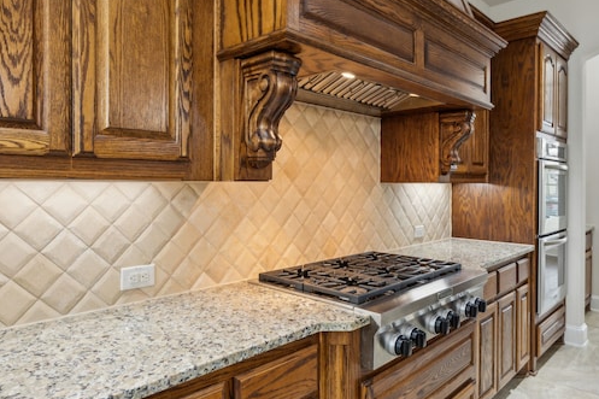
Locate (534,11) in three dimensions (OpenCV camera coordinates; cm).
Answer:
(210, -168, 361)

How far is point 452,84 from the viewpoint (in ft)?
7.07

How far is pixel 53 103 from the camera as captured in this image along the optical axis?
1.18 metres

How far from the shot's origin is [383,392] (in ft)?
5.20

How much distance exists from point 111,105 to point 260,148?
1.65ft

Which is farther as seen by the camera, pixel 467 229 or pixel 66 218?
pixel 467 229

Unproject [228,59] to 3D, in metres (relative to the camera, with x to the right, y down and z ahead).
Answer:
(-0.26, -0.51, 1.55)

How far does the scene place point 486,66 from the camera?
2480mm

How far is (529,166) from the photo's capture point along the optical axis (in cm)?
303

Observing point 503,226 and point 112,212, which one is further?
point 503,226

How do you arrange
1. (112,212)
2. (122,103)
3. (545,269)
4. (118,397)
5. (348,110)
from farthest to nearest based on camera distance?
(545,269), (348,110), (112,212), (122,103), (118,397)

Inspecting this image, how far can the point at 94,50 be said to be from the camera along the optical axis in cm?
126

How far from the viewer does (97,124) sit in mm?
1263

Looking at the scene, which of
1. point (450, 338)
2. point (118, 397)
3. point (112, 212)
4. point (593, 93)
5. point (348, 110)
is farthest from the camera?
point (593, 93)

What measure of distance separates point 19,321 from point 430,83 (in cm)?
187

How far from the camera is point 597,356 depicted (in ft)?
11.1

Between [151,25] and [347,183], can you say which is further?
[347,183]

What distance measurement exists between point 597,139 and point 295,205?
14.6ft

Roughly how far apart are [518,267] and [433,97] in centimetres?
143

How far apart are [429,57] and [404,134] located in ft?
2.43

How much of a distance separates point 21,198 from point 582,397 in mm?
3332

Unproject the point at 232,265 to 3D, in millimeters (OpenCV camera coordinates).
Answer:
(-300, 297, 1956)

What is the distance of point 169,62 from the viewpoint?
1.42 meters
